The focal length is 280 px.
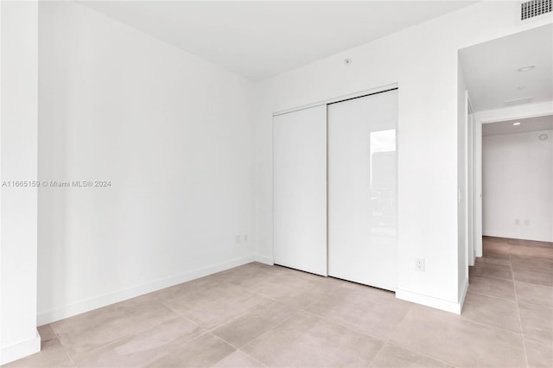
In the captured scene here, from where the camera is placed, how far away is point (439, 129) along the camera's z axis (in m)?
2.51

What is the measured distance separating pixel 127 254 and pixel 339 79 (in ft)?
9.63

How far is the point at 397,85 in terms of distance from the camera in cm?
279

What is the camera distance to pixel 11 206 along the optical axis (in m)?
1.79

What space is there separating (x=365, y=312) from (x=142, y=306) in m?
2.00

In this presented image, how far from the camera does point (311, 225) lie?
356 cm

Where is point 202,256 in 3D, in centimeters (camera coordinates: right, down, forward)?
(-90, 88, 338)

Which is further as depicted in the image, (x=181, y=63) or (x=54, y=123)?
(x=181, y=63)

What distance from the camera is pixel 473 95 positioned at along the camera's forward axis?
3.64 meters

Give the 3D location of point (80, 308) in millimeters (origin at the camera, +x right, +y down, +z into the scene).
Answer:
(-1680, 1072, 2383)

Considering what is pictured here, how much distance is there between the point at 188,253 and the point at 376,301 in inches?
81.9

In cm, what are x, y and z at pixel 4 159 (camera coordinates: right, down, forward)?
(-173, -16, 177)

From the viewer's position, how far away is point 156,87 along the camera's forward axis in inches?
116

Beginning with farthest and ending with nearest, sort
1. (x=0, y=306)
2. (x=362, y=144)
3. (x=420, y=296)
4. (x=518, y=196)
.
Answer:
(x=518, y=196), (x=362, y=144), (x=420, y=296), (x=0, y=306)

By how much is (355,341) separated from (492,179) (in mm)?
6135

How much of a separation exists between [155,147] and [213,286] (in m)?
1.63

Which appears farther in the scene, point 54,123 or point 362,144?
point 362,144

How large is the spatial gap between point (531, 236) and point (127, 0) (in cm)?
777

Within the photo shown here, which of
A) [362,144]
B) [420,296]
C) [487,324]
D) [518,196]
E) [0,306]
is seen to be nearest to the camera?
[0,306]

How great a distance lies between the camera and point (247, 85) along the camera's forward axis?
158 inches

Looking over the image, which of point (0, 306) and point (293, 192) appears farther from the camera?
point (293, 192)

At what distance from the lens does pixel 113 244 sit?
8.56 feet

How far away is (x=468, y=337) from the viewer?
6.58 ft
